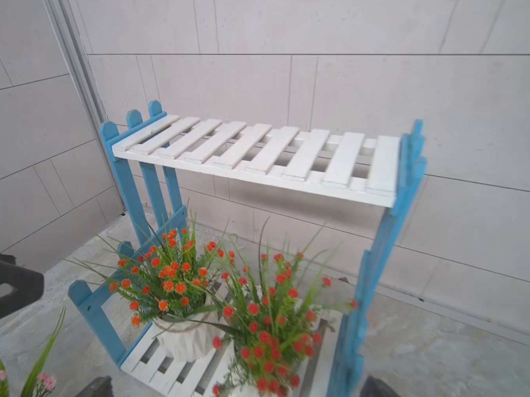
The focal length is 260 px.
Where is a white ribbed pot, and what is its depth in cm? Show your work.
Location: (185, 340)
Edges: (158, 342), (219, 334)
Apparent span = sqrt((219 - 158)^2 + (342 - 334)^2) = 62 px
Physical span: about 8.5 cm
Distance from the camera = focal length * physical span / apparent span = 260 * 8.5 / 62 = 35.6 cm
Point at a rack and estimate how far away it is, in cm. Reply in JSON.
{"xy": [374, 170], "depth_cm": 20.2}
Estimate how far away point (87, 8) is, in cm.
50.5
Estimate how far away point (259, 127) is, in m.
0.283
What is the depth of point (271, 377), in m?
0.225
